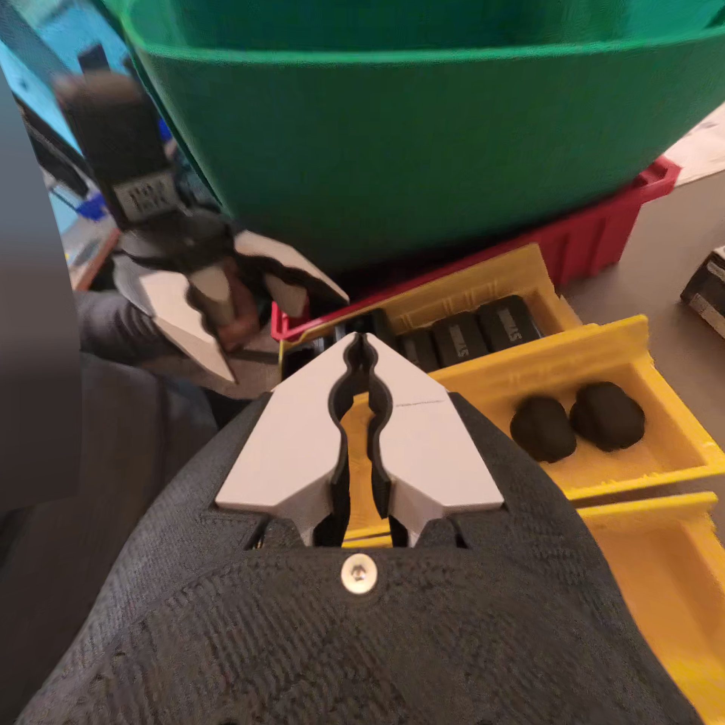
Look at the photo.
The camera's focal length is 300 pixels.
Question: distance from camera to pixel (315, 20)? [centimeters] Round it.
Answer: Approx. 33 cm.

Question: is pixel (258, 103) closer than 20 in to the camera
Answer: Yes.

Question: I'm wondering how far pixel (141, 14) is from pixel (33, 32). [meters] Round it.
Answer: Approx. 6.68 m.

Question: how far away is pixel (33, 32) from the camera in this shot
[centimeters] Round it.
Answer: Approx. 383 cm.

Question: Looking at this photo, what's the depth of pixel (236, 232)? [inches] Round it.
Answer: Approx. 9 in.

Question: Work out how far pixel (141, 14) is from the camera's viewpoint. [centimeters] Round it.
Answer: Approx. 20 cm.

